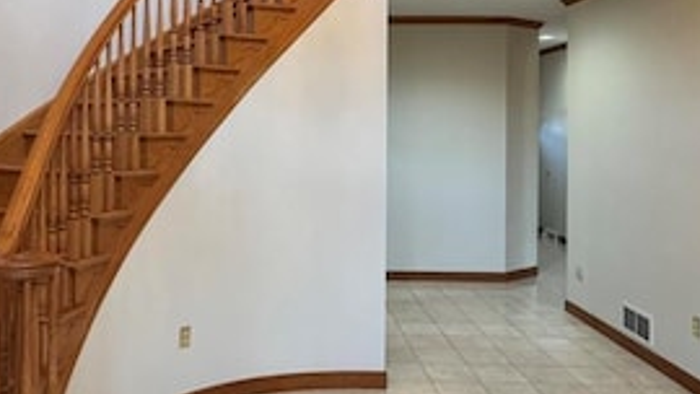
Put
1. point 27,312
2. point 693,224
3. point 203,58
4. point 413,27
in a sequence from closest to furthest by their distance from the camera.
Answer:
point 27,312, point 203,58, point 693,224, point 413,27

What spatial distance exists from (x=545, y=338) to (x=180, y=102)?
343 cm

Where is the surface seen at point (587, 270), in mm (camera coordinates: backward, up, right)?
(-5883, -554, 1851)

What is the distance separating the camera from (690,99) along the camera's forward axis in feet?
14.3

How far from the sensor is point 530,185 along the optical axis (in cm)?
747

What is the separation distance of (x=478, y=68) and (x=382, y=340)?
3.67 meters

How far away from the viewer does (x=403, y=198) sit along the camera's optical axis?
23.2 ft

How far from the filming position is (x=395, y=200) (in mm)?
7061

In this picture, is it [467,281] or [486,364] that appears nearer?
[486,364]

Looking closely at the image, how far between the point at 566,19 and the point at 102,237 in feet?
16.9

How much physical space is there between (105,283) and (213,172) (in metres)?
0.90

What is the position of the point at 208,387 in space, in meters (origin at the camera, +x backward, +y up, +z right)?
(-3.83, -1.04, -0.81)

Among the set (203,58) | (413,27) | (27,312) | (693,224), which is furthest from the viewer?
(413,27)

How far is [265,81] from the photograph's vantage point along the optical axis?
151 inches

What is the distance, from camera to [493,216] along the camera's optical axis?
23.6ft

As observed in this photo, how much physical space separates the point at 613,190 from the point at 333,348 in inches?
100

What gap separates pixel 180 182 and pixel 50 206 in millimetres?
965

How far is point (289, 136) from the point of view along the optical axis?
13.0ft

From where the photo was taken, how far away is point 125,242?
3.18 meters

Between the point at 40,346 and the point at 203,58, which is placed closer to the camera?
the point at 40,346

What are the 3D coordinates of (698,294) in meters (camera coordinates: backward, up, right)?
(-4.36, -0.53, 1.98)

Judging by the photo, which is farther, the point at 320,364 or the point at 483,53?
the point at 483,53

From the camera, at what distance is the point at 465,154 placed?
708 cm
